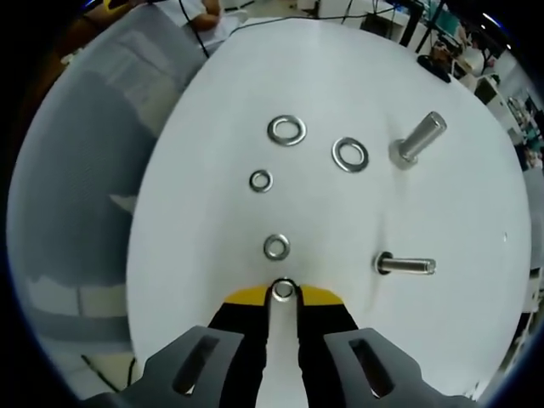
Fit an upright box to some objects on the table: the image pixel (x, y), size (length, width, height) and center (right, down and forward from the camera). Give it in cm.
silver metal bolt: [384, 263]; [1.8, 1.4, 5.8]; [8.5, 4.0, 9.3] cm

